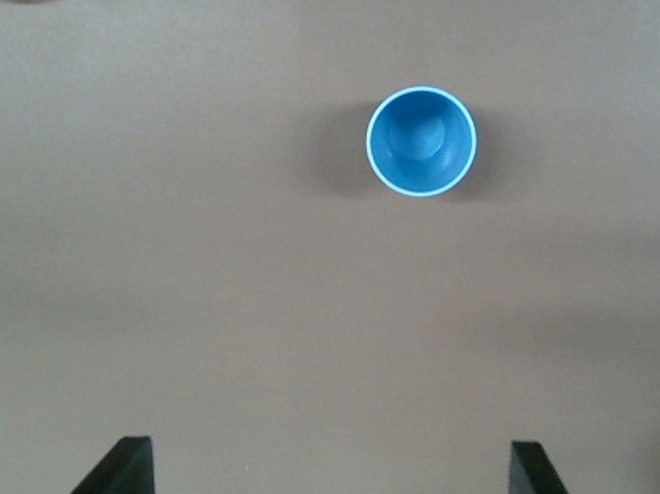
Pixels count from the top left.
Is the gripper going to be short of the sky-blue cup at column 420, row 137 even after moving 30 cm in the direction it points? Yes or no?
Yes.
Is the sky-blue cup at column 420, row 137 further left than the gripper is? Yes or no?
No.
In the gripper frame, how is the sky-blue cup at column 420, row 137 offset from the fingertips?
Right: 5.3 cm; up: 10.2 cm; forward: 38.6 cm.
